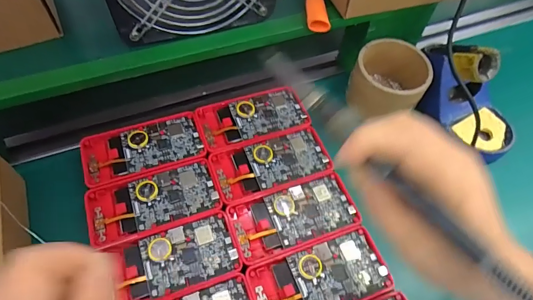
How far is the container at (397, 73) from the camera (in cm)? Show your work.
Edge pixels: (348, 78), (433, 78)
Real span ≈ 10.1 cm
Apparent span = 433 - 348 = 85 px
Focal length ≈ 360 px
Depth = focal length * real span / apparent span = 360 * 10.1 / 85 = 42.8 cm
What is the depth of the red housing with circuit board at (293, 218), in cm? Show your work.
Edge pixels: (236, 237), (349, 195)
Real span ≈ 11.8 cm
Apparent span = sqrt((349 - 236)^2 + (237 - 195)^2) = 121 px
Depth = focal length * real span / apparent span = 360 * 11.8 / 121 = 35.1 cm
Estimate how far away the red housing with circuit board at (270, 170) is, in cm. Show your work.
Edge pixels: (216, 180), (323, 144)
Real span ≈ 11.9 cm
Apparent span = sqrt((323 - 216)^2 + (180 - 144)^2) = 113 px
Depth = focal length * real span / apparent span = 360 * 11.9 / 113 = 37.9 cm
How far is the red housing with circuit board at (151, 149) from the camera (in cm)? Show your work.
Edge pixels: (81, 164), (200, 132)
Real span ≈ 13.1 cm
Apparent span = sqrt((200 - 81)^2 + (164 - 132)^2) = 123 px
Depth = focal length * real span / apparent span = 360 * 13.1 / 123 = 38.3 cm
